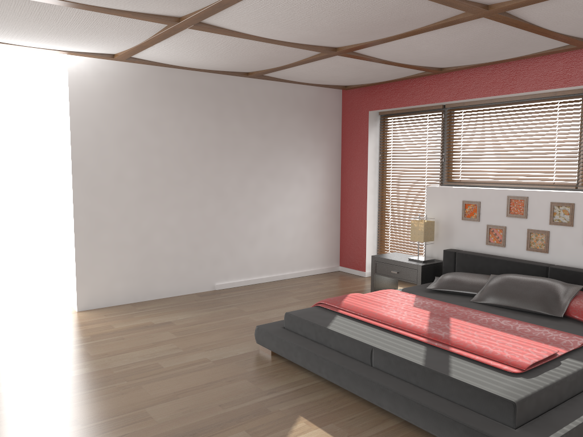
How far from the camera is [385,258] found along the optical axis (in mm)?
5488

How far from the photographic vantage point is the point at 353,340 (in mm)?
3223

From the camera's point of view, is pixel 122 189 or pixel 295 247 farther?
pixel 295 247

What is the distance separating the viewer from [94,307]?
498cm

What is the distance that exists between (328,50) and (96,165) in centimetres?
246

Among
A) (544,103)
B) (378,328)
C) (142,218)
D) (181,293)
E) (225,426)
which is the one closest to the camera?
(225,426)

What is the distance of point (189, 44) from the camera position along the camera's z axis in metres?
3.95

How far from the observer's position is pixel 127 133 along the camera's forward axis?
503 cm

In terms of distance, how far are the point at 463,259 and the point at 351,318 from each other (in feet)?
6.06

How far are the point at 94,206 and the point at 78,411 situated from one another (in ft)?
8.03

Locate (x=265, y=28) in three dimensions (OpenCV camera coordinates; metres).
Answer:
(-0.18, -1.30, 3.46)

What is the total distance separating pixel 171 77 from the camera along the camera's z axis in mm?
5250

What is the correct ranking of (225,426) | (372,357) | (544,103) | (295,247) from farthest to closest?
1. (295,247)
2. (544,103)
3. (372,357)
4. (225,426)

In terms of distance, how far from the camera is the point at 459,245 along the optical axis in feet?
17.2

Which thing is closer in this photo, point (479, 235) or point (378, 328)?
point (378, 328)

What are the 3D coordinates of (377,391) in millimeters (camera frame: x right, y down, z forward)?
(487, 975, 2850)

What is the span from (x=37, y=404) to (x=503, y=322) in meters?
3.01

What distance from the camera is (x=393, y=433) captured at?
2665 mm

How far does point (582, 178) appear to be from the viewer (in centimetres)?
450

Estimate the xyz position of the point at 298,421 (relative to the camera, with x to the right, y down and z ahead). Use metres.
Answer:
(0.04, 1.12, 2.79)

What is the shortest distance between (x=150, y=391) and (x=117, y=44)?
8.57ft

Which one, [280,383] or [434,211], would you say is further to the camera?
[434,211]

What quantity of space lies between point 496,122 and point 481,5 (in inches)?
90.5
